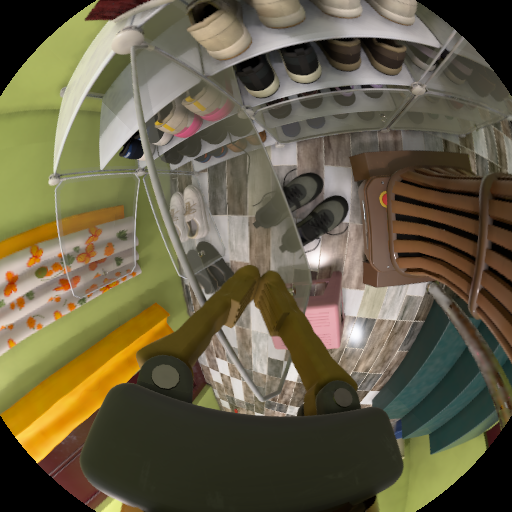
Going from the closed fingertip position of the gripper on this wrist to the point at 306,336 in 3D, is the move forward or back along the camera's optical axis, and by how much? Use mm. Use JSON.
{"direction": "back", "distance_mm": 51}

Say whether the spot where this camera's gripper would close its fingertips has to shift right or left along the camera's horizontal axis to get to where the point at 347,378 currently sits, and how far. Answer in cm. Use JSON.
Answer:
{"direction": "right", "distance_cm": 4.0}

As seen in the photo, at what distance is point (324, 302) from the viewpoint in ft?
1.83

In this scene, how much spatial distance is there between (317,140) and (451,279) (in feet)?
2.08

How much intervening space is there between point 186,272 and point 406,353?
1.19m

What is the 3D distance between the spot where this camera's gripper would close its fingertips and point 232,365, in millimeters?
1348

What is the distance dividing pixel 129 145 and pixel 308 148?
0.62 meters

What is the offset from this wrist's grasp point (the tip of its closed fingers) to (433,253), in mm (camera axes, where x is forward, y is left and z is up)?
(145, -413, 26)

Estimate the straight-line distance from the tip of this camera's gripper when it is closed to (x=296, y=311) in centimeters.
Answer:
4.3

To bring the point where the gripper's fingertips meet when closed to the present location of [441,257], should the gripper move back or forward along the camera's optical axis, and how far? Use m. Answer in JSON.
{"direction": "forward", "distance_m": 0.118}

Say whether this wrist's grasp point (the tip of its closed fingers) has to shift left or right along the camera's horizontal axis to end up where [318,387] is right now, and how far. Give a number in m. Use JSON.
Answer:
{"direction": "right", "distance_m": 0.025}

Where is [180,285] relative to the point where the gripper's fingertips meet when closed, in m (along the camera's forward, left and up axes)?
(0.924, 0.472, -0.164)

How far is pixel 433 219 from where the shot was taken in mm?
262

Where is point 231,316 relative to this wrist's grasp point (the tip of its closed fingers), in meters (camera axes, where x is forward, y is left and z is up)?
(-0.038, 0.014, -0.013)

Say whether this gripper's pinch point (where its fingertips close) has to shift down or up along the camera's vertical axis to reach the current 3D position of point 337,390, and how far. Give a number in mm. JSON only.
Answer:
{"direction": "down", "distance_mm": 32}

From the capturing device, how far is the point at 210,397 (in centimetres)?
145.4

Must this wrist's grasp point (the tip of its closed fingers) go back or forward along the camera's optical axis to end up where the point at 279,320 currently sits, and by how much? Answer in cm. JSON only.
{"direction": "back", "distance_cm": 3.8}

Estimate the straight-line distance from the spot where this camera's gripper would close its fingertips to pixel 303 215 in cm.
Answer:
62.1

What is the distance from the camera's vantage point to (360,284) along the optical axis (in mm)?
687

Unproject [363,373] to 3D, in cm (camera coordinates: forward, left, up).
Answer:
(80.9, -65.5, -71.6)
